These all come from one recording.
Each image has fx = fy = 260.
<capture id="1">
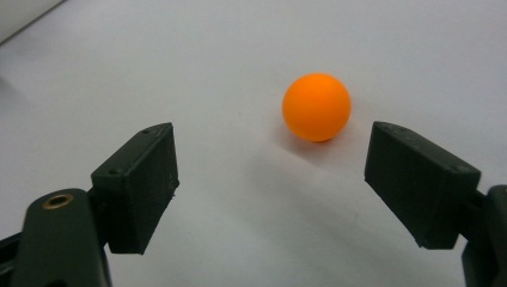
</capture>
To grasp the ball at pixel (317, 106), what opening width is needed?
39 millimetres, roughly.
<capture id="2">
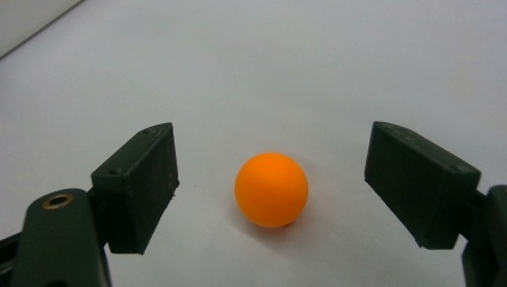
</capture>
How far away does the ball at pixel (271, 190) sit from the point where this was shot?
About 132 millimetres from the camera.
